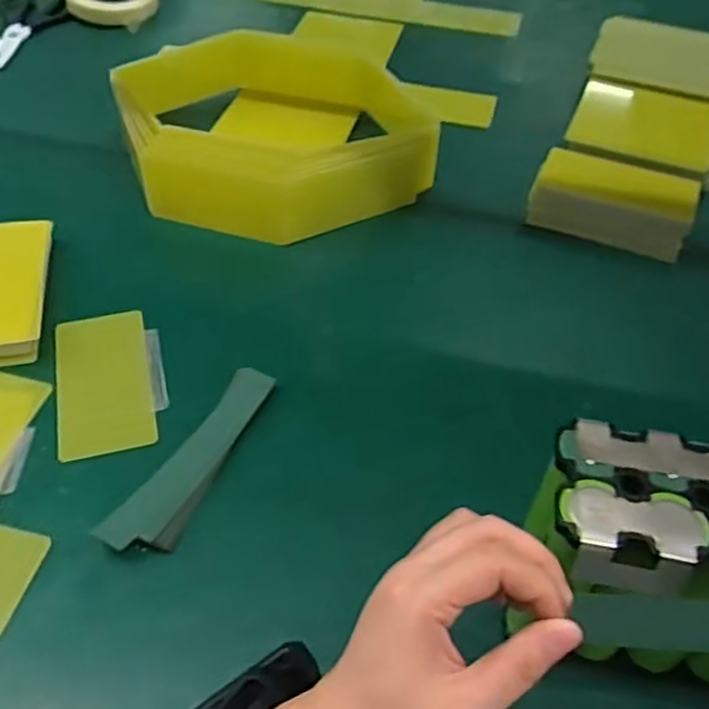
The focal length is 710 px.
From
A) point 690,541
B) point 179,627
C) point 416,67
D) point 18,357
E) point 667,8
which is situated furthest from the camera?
point 416,67

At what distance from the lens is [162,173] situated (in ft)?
2.145

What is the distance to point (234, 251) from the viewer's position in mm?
655

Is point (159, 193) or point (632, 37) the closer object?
point (159, 193)

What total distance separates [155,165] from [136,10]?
1.296ft

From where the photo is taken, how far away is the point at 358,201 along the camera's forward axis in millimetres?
662

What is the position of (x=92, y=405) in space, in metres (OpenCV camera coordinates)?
(-0.198, 0.039, 0.540)

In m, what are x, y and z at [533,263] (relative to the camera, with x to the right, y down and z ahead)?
(0.212, -0.109, 0.847)

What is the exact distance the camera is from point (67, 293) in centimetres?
61.9

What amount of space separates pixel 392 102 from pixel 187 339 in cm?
33.1

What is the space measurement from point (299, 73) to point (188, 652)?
0.623 metres

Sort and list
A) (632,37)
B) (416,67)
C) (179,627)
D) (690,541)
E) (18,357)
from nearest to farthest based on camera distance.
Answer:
(690,541)
(179,627)
(18,357)
(632,37)
(416,67)

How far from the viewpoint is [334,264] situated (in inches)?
25.61

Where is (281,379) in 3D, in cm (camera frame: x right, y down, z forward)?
(-5.6, 1.9, 55.1)

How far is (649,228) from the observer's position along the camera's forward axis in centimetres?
71.7

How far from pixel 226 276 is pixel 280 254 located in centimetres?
5.6

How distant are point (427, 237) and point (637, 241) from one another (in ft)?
0.745

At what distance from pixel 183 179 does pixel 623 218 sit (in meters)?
0.464

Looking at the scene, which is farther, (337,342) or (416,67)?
(416,67)

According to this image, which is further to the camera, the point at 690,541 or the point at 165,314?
the point at 165,314

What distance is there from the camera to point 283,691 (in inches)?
13.62

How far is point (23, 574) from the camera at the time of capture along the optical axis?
448 mm

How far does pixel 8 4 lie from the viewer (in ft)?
3.148
